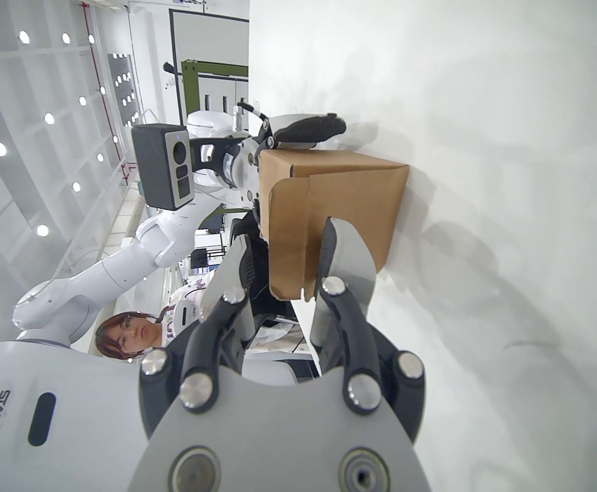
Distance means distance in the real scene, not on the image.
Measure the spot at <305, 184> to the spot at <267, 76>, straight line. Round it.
36cm.

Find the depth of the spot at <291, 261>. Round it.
13cm.

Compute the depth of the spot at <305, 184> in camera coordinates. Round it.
12cm.

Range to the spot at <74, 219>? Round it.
399cm.

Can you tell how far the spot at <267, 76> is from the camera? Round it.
38cm.

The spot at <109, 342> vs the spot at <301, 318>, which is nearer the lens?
The spot at <301, 318>.

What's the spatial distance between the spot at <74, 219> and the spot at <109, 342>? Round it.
479cm.

